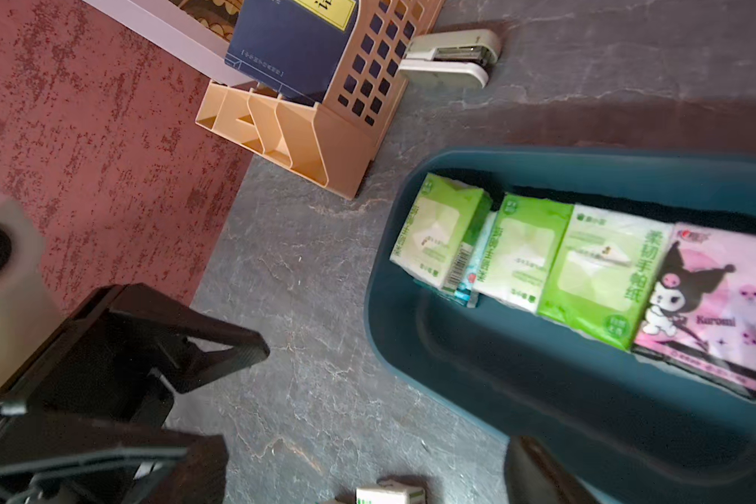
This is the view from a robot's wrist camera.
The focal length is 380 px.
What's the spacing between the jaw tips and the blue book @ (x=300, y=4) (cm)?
42.6 centimeters.

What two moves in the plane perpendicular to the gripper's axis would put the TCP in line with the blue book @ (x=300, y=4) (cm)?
Left by 6.6 centimeters / up by 11.9 centimeters.

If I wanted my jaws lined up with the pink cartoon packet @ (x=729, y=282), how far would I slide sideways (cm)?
Right by 18.2 centimeters.

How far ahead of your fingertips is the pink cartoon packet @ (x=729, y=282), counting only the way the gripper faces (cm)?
9.9 centimeters.

